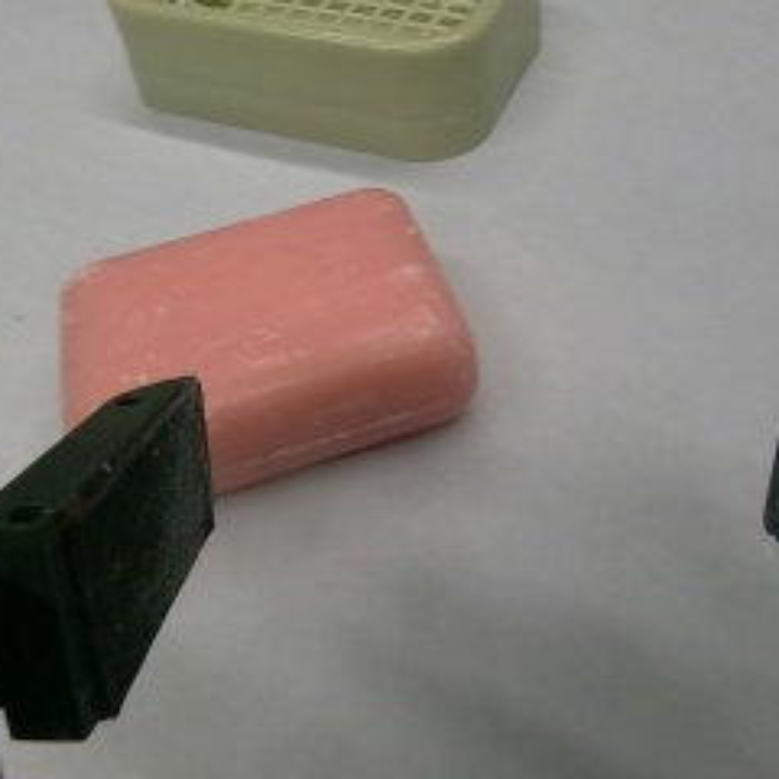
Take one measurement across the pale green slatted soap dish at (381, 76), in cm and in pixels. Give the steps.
True size ≈ 11.8 cm
Edges: (137, 79), (517, 79)
Size in the image = 517 - 137 = 380 px
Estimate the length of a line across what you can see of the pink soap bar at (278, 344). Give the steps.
True size ≈ 7.4 cm
Edges: (65, 403), (453, 296)
Size in the image = sqrt((453 - 65)^2 + (403 - 296)^2) = 402 px
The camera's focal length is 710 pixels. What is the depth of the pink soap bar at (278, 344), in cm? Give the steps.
Depth = focal length * true size / size in the image = 710 * 7.4 / 402 = 13.1 cm
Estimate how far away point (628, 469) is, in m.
0.143
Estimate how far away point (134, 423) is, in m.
0.080
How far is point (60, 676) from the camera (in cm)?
6.5
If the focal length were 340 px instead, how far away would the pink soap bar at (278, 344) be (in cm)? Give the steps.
Depth = focal length * true size / size in the image = 340 * 7.4 / 402 = 6.3 cm
